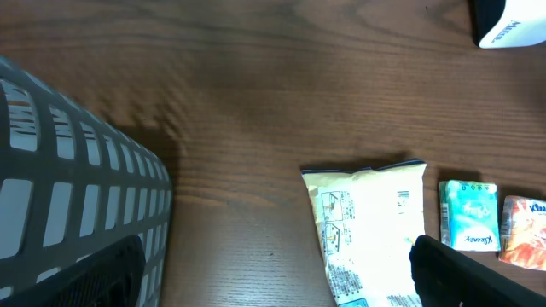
Are the gripper fingertips closer than 6 in to the small pack located at (524,211)?

no

Still short of the teal packet located at (469,227) after the jaws advance 10 in straight ahead?

no

Tell me the sideways distance I'd have to cover to line up with the teal packet located at (469,227). Give it in inches. Tell me briefly.

8.1 in right to line up with the teal packet located at (469,227).

